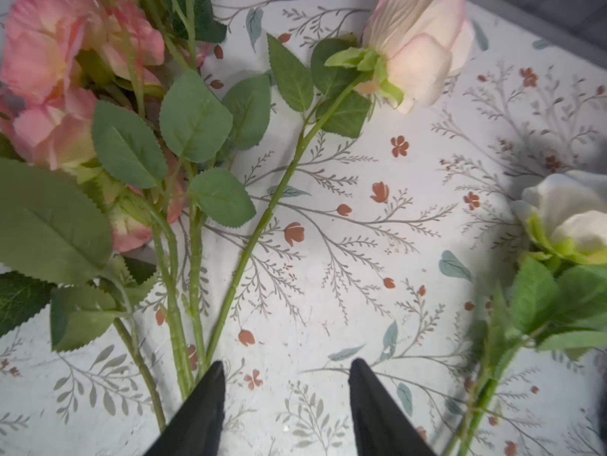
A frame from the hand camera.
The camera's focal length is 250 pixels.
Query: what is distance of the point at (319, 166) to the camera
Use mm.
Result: 195 millimeters
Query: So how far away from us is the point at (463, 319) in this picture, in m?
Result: 0.208 meters
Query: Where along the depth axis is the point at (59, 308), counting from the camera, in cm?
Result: 11.2 centimeters
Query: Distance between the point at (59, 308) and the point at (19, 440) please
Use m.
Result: 0.101 meters
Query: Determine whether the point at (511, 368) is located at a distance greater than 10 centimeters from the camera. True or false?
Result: true
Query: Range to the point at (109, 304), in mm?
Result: 138 millimeters
